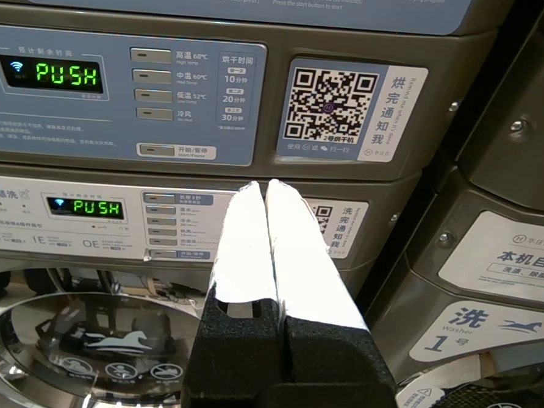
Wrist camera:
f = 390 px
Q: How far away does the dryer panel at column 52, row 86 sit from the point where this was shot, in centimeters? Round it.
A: 28
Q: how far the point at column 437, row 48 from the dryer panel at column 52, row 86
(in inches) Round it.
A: 11
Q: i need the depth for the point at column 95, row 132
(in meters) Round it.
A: 0.30
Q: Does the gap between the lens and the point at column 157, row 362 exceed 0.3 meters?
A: yep
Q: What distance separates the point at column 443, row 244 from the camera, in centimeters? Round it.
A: 44
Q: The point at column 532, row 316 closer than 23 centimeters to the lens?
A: nope
